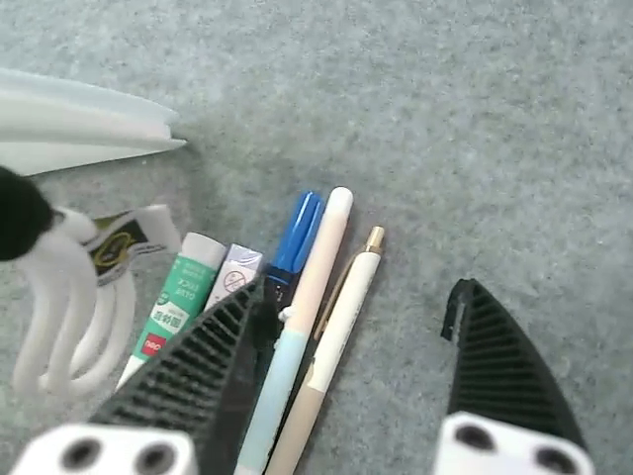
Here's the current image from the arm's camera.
Q: Tell me the distance from the viewpoint to the spot at x=93, y=164. In m, please. Roughly is fine. Answer in a sentence.
A: Along the camera's viewing axis, the spot at x=93, y=164 is 0.24 metres out.
Q: Report the point-to-point distance between the spot at x=395, y=447 and the spot at x=261, y=57. In m, please. Roughly is fine. Answer in a sentence.
A: The Euclidean distance from the spot at x=395, y=447 to the spot at x=261, y=57 measures 0.21 metres.
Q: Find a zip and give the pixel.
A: I don't see any zip in this image.
Q: Any beige pen in view? (Y/N)
A: Y
